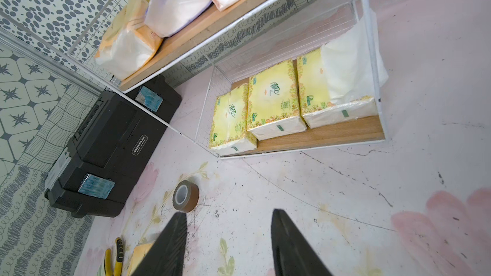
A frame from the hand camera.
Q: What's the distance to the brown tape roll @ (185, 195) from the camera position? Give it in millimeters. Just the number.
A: 417
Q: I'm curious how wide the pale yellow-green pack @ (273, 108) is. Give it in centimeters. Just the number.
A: 9
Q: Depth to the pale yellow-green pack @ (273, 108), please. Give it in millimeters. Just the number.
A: 330
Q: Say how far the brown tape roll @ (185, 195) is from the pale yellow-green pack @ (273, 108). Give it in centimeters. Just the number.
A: 25
